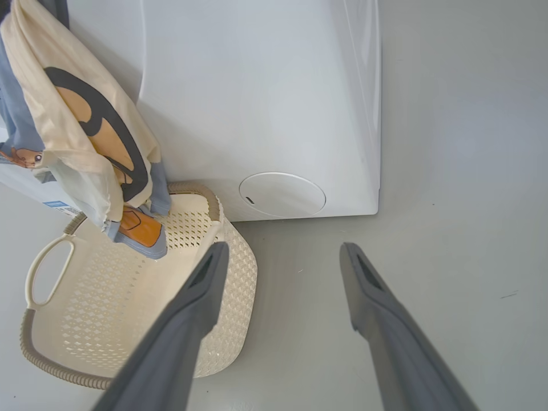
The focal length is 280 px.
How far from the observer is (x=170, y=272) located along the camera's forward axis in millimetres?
479

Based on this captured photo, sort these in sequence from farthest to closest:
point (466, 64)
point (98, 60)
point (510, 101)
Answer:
point (466, 64) → point (510, 101) → point (98, 60)

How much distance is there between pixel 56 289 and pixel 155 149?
285mm

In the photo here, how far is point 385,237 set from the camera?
356mm

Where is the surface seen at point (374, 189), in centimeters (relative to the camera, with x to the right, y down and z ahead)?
(11.4, -1.8, 31.6)

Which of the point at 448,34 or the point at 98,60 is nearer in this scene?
the point at 98,60

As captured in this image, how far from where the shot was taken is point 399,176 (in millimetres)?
388

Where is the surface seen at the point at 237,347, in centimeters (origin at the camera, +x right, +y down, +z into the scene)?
(-4.4, 17.4, 33.9)

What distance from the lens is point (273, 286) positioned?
38.5 centimetres

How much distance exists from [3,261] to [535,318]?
113.2cm

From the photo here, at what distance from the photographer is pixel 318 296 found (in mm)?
354

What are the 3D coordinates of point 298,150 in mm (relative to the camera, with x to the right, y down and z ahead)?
(24, -52, 266)

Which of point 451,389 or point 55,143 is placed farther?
point 55,143

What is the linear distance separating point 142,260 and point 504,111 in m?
0.610

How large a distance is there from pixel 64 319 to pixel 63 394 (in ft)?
0.551

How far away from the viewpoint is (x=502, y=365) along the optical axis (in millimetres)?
251

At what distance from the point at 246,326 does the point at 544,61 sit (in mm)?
554

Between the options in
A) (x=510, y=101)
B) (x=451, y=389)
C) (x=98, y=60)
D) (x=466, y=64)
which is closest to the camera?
(x=451, y=389)

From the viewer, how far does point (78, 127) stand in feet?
0.736

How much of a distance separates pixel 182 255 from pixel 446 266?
0.391m

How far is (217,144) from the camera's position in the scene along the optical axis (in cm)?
27.7

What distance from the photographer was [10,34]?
0.204 m

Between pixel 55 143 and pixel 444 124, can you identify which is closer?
pixel 55 143
